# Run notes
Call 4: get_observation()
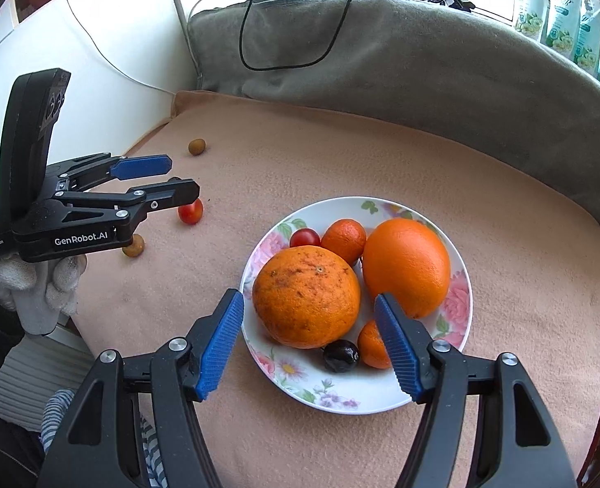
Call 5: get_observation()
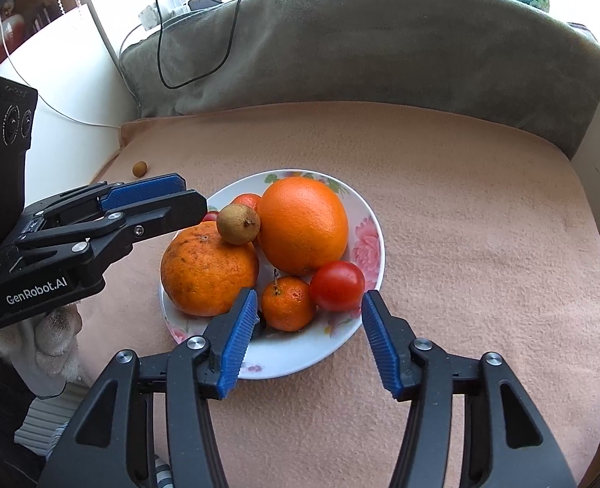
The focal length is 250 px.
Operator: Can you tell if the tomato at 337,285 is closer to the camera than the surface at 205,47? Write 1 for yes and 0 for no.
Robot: 1
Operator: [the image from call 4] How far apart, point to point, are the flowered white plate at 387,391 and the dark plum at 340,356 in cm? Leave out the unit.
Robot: 4.1
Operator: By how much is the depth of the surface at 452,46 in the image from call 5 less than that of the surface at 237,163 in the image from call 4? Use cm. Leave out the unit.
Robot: 14.9
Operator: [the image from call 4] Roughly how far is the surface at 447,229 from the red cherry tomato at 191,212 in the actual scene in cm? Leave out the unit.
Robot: 27.6
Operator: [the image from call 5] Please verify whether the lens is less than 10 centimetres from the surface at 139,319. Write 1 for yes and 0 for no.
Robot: 0
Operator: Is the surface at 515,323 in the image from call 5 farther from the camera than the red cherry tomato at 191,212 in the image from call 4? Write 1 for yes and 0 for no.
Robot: 0
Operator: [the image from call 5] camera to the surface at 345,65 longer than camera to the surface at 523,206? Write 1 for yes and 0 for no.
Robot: 1
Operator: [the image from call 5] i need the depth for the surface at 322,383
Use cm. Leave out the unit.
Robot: 15.1
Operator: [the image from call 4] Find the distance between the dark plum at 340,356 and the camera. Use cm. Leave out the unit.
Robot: 15.5
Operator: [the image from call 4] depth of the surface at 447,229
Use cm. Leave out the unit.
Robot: 22.7
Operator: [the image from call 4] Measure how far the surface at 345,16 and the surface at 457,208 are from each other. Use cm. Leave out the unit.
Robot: 26.6
